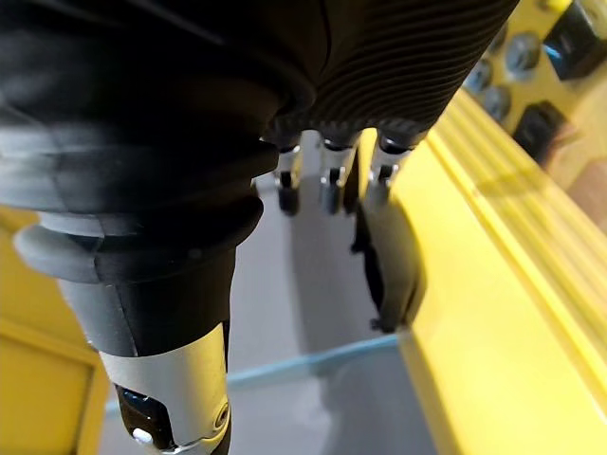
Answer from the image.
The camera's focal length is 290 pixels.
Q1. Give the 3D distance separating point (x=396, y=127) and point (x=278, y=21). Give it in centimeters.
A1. Looks like 6.5 cm.

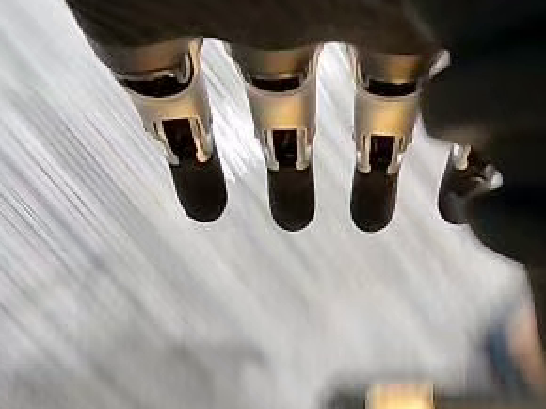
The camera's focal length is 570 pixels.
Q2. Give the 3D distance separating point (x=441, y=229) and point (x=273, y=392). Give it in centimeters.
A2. Looks like 33.9 cm.

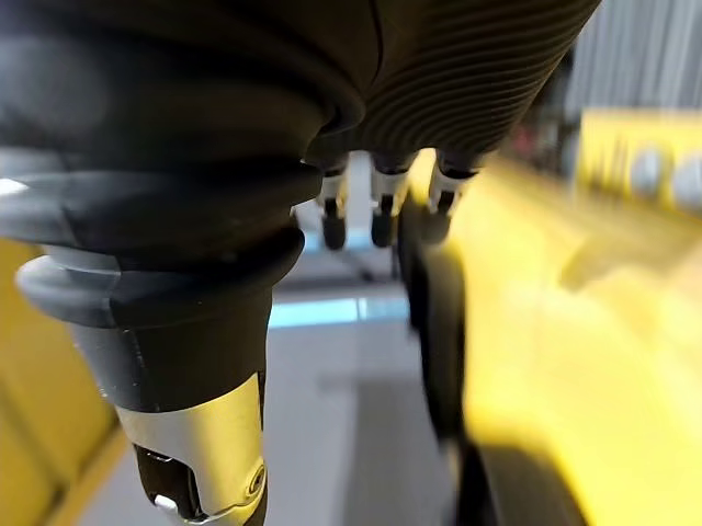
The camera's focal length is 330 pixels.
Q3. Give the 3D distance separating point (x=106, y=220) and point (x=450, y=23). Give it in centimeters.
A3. Looks like 6.7 cm.

